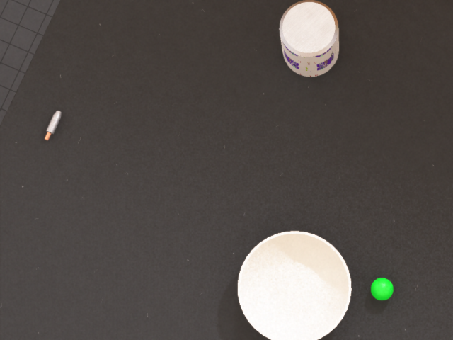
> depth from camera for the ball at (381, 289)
roughly 1.94 m
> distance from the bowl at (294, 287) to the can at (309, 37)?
roughly 0.32 m
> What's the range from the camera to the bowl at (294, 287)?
roughly 1.97 m
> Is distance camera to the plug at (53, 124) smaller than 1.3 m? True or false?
false
